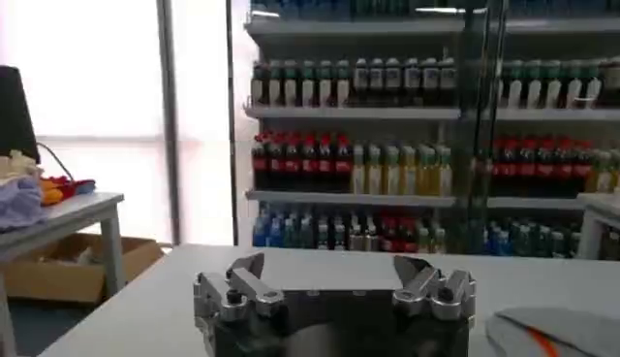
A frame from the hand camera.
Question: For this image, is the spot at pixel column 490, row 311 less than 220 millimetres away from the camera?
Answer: No.

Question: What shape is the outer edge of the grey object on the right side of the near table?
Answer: Curved and rounded

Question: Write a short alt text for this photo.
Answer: A two-fingered robot gripper is held over a pale table, with shelves of bottled drinks behind it.

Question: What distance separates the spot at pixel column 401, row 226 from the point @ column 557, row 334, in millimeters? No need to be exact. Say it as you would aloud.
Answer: One thousand fourteen millimetres.

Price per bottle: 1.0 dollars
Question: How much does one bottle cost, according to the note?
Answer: One bottle costs 1.0 dollars.

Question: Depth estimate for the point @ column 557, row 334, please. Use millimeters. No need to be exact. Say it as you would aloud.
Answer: Three hundred eighty-seven millimetres.

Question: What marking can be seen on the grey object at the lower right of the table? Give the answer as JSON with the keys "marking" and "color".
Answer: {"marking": "stripe", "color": "orange"}

